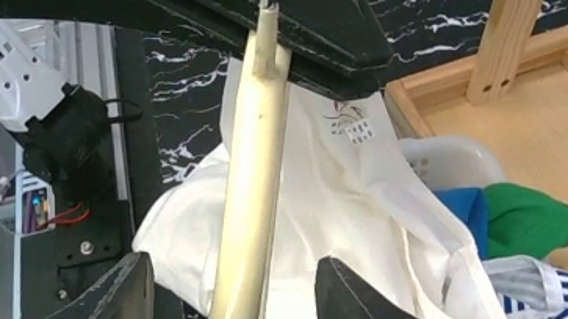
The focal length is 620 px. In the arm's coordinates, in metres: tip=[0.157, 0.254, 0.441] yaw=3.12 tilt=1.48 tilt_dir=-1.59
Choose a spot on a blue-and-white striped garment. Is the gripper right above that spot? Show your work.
Blue-and-white striped garment: pixel (565, 318)
Going straight down, the gripper lands at: (228, 267)
Error right in the picture ≈ 0.206 m
Error up in the picture ≈ 0.097 m (as if seen from straight overhead; perspective puts the point's pixel below the landing spot)
Picture right, in the arm's axes = (cos(yaw), sin(yaw)) = (cos(3.12), sin(3.12)) = (-1.000, 0.022)
Picture up, in the arm's axes = (-sin(yaw), cos(yaw)) = (-0.022, -1.000)
Move = error right × picture right + error up × picture up = 0.206 × (-1.000, 0.022) + 0.097 × (-0.022, -1.000) = (-0.208, -0.092) m
New position = tip + move = (0.157, 0.254) + (-0.208, -0.092) = (-0.051, 0.162) m
Length of the move = √((-0.208)² + (-0.092)²) = 0.227 m
Lined up (within 0.02 m)? 0.227 ≥ 0.02, so no
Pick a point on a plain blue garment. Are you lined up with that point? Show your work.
Plain blue garment: pixel (468, 204)
Going straight down, the gripper lands at: (228, 267)
Error right in the picture ≈ 0.166 m
Error up in the picture ≈ 0.207 m
Picture right, in the arm's axes = (cos(yaw), sin(yaw)) = (cos(3.12), sin(3.12)) = (-1.000, 0.022)
Picture up, in the arm's axes = (-sin(yaw), cos(yaw)) = (-0.022, -1.000)
Move = error right × picture right + error up × picture up = 0.166 × (-1.000, 0.022) + 0.207 × (-0.022, -1.000) = (-0.171, -0.203) m
New position = tip + move = (0.157, 0.254) + (-0.171, -0.203) = (-0.014, 0.051) m
Length of the move = √((-0.171)² + (-0.203)²) = 0.265 m
Lined up (within 0.02 m)? 0.265 ≥ 0.02, so no
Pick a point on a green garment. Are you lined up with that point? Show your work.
Green garment: pixel (534, 224)
Going straight down, the gripper lands at: (228, 267)
Error right in the picture ≈ 0.210 m
Error up in the picture ≈ 0.182 m
Picture right, in the arm's axes = (cos(yaw), sin(yaw)) = (cos(3.12), sin(3.12)) = (-1.000, 0.022)
Picture up, in the arm's axes = (-sin(yaw), cos(yaw)) = (-0.022, -1.000)
Move = error right × picture right + error up × picture up = 0.210 × (-1.000, 0.022) + 0.182 × (-0.022, -1.000) = (-0.214, -0.177) m
New position = tip + move = (0.157, 0.254) + (-0.214, -0.177) = (-0.057, 0.077) m
Length of the move = √((-0.214)² + (-0.177)²) = 0.278 m
Lined up (within 0.02 m)? 0.278 ≥ 0.02, so no
